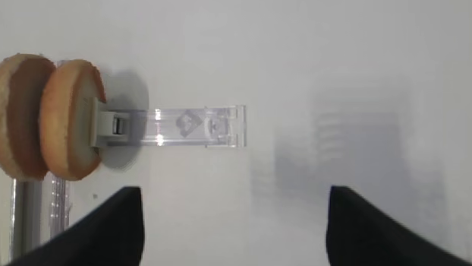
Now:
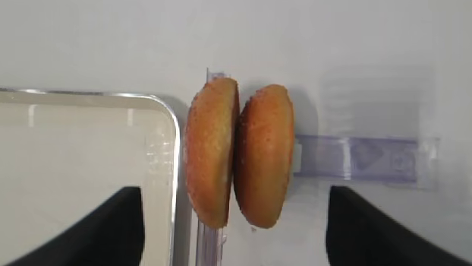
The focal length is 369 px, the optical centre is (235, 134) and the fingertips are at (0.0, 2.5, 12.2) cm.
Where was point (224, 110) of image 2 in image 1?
[4, 73]
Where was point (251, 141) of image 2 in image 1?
[42, 102]
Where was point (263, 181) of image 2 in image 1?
[48, 133]
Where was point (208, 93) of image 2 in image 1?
[0, 63]
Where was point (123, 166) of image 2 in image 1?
out of view
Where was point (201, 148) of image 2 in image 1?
out of view
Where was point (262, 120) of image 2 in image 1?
[50, 84]
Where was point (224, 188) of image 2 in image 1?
[6, 137]
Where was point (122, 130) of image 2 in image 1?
out of view
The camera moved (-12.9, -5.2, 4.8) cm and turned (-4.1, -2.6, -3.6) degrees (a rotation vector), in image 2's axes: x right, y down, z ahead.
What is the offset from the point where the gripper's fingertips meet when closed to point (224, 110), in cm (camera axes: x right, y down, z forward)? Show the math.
In image 1: (4, 73)
Lens distortion: small
Without the rotation = (4, 73) rotated by (4.1, 2.6, 3.6) degrees = (28, 34)
Disparity in x = 28 − 224 = -196 px
Pixels from centre = 28 − 235 = -207 px
Depth = (focal length × move right − pixels from centre × move ahead) ÷ disparity = (369 × (-12.9) − (-207) × 4.8) ÷ (-196) = (-4760.1 − (-993.6)) ÷ (-196) = -3766.5 ÷ (-196) = 19.2 cm
Right of the camera = (x − centre x) × depth ÷ focal length = (224 − 235) × 19.2 ÷ 369 = -0.6 cm
Down from the camera = (y − centre y) × depth ÷ focal length = (110 − 134) × 19.2 ÷ 369 = -1.2 cm
From the fingertips = (right, down, depth) − fingertips = (-0.6, -1.2, 19.2) − (0.0, 2.5, 12.2) = (-0.6, -3.7, 7.0) cm
If I closed now, would that point be between the fingertips? no
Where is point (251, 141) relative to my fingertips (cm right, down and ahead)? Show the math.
In image 1: (42, 102)
Lens distortion: small
Without the rotation = (42, 102) rotated by (4.1, 2.6, 3.6) degrees = (64, 65)
Disparity in x = 64 − 251 = -187 px
Pixels from centre = 64 − 235 = -171 px
Depth = (focal length × move right − pixels from centre × move ahead) ÷ disparity = (369 × (-12.9) − (-171) × 4.8) ÷ (-187) = (-4760.1 − (-820.8)) ÷ (-187) = -3939.3 ÷ (-187) = 21.1 cm
Right of the camera = (x − centre x) × depth ÷ focal length = (251 − 235) × 21.1 ÷ 369 = 0.9 cm
Down from the camera = (y − centre y) × depth ÷ focal length = (141 − 134) × 21.1 ÷ 369 = 0.4 cm
From the fingertips = (right, down, depth) − fingertips = (0.9, 0.4, 21.1) − (0.0, 2.5, 12.2) = (0.9, -2.1, 8.9) cm
If I closed now, would that point be between the fingertips? no
